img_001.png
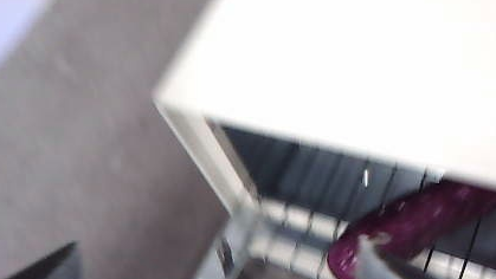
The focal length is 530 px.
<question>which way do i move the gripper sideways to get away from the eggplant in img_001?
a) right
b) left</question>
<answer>b)</answer>
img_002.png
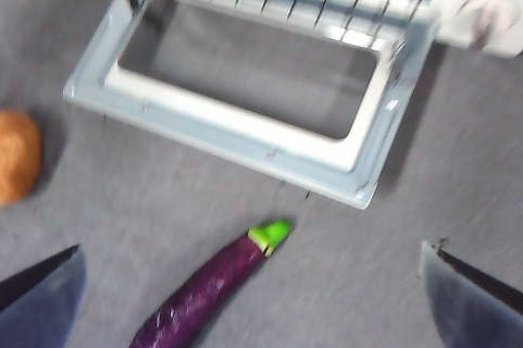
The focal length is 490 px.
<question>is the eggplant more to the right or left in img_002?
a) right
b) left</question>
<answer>b)</answer>
